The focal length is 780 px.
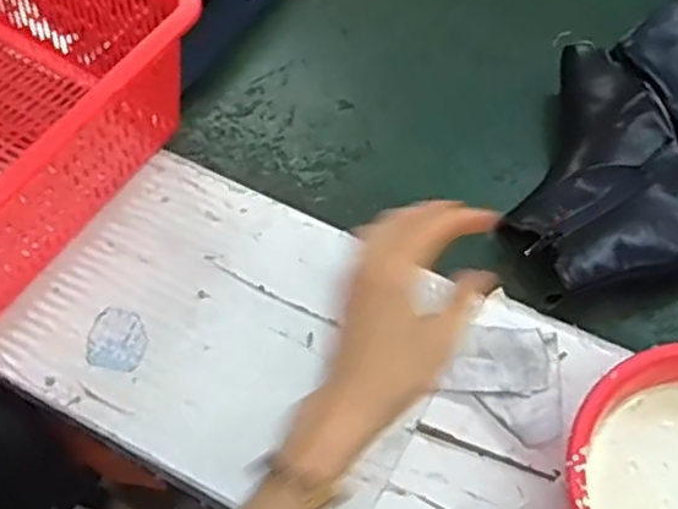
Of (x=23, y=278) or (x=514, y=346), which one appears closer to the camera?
(x=514, y=346)

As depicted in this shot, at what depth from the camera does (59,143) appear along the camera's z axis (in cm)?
53.6

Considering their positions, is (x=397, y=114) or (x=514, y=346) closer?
(x=514, y=346)

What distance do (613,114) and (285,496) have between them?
478 mm

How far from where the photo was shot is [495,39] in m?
0.883

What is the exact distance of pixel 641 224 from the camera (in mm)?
636

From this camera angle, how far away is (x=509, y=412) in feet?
1.836

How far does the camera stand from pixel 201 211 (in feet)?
2.203

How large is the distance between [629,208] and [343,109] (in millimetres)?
301

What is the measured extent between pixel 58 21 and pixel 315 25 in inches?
10.43

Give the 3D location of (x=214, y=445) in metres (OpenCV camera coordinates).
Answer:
(-0.089, 0.139, 0.572)

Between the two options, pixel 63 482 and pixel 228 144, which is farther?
pixel 63 482

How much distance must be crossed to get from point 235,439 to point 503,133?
42.1cm

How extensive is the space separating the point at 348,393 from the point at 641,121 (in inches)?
15.77

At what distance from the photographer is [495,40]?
2.892 feet

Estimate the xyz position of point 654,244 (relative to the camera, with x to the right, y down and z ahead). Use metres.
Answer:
(0.262, -0.009, 0.637)

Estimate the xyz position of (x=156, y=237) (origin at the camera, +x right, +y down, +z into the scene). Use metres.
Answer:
(-0.151, -0.014, 0.660)

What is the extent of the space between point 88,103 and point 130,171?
0.428 ft

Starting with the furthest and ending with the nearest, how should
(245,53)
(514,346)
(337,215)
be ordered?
(245,53) → (337,215) → (514,346)

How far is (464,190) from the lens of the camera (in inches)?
28.95

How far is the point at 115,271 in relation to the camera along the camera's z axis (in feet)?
2.122

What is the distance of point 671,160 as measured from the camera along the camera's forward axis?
663 millimetres

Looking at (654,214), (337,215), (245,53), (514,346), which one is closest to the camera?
(514,346)
